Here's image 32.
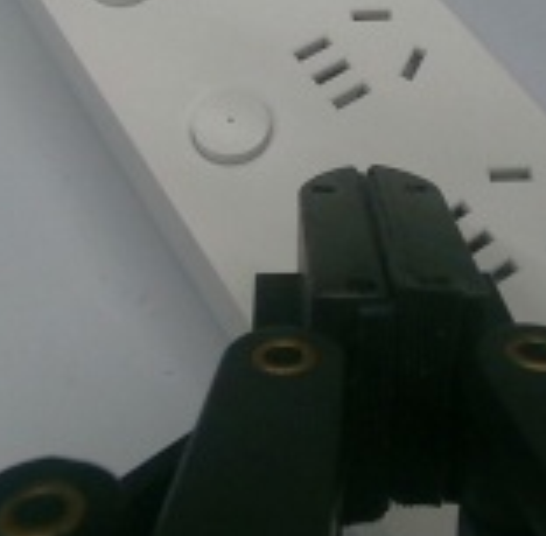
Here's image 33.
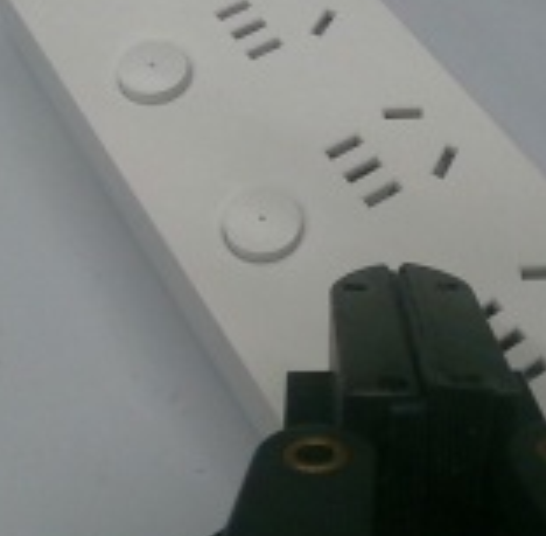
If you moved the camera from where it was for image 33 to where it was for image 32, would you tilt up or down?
down
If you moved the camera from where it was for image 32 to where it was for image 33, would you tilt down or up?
up
